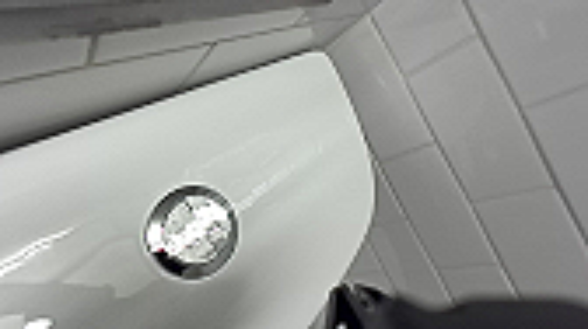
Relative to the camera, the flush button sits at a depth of 19.9 cm.
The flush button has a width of 5.5 cm.
